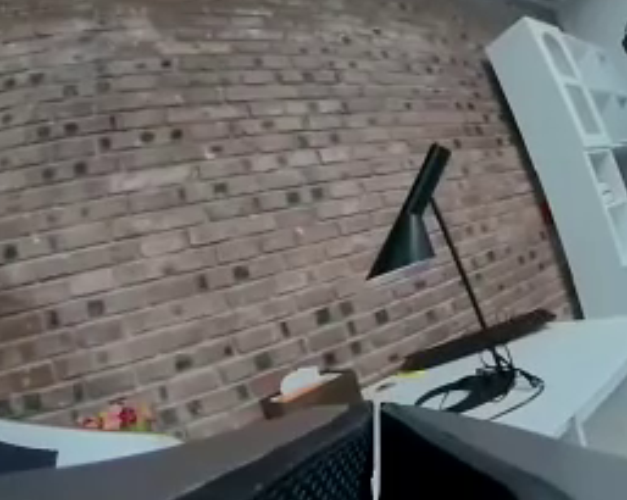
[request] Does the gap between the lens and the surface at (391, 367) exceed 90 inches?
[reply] no
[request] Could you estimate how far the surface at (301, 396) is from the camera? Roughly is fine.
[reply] It's roughly 31 inches from the lens.
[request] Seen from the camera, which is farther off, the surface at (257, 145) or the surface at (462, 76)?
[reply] The surface at (462, 76) is more distant.
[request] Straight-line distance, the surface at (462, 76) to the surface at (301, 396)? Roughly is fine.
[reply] About 58 inches apart.
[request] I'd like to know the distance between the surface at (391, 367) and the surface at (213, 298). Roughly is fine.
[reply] It's about 21 inches.
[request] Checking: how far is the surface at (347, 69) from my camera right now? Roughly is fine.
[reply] It's 49 inches away.
